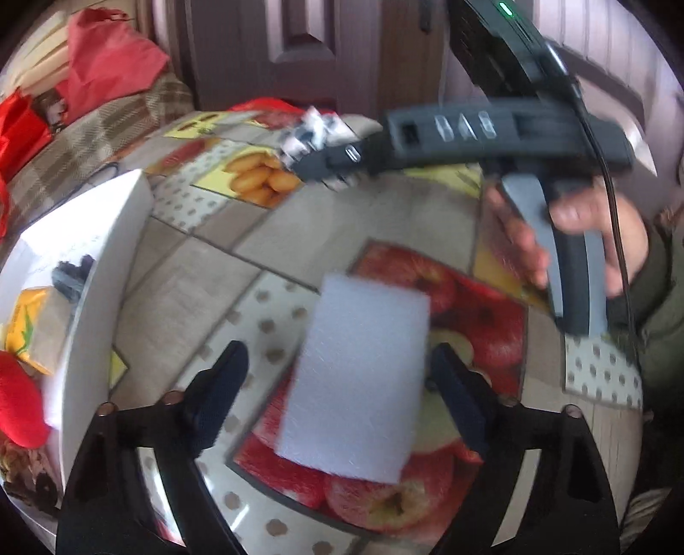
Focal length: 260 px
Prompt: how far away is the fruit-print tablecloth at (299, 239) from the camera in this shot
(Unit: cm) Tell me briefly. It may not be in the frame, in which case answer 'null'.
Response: 17.6 cm, roughly.

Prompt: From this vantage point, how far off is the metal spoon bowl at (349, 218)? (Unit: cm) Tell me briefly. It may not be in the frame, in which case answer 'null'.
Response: null

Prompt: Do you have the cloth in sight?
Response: yes

